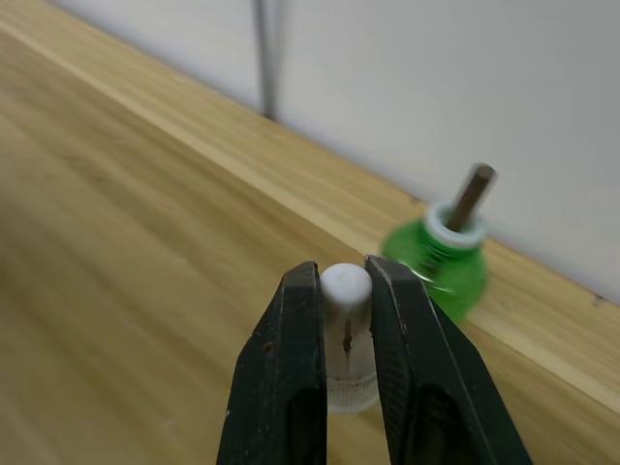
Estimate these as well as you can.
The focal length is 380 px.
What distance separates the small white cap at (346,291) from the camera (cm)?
8.8
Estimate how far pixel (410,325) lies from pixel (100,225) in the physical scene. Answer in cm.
18.1
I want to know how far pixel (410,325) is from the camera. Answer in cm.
6.7
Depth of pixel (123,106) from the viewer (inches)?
10.5
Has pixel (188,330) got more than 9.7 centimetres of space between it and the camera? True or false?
true
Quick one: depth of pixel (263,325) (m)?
0.073
